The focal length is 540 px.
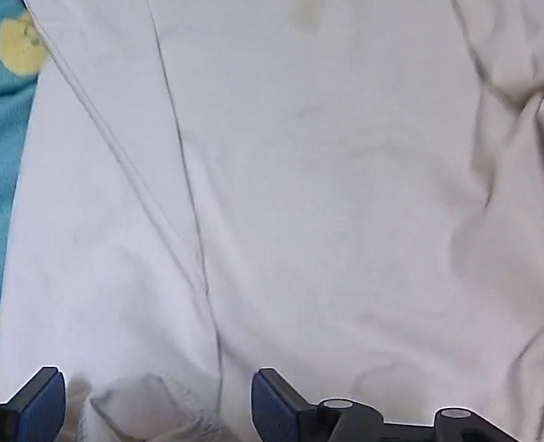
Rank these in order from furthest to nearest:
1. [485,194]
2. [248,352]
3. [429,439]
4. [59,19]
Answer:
[59,19]
[485,194]
[248,352]
[429,439]

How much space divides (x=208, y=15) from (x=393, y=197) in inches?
5.50

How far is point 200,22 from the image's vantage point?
0.278 m

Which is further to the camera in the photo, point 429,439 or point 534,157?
point 534,157

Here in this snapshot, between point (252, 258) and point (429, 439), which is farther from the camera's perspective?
point (252, 258)

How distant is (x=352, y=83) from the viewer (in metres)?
0.270

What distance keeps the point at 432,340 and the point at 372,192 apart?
0.071 metres

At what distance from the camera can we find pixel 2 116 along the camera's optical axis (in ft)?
0.834

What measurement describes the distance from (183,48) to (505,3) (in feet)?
0.675

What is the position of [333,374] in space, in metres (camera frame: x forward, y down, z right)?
(0.197, 0.057, 0.024)

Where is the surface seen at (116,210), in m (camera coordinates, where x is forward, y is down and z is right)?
(0.221, -0.005, -0.065)

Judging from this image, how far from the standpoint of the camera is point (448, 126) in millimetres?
259

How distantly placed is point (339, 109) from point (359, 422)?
187 millimetres

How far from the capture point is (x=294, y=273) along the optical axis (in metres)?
0.216

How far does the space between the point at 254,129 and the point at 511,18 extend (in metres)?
0.185

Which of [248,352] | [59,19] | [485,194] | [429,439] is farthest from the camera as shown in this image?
[59,19]

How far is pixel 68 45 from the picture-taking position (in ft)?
0.842

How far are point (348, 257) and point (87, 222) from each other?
109 millimetres

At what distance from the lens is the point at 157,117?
245mm

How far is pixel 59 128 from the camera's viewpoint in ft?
0.774

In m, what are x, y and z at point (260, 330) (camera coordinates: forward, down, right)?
(0.202, 0.041, -0.004)

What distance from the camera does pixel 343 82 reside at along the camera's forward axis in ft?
0.884

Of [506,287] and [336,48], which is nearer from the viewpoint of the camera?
[506,287]
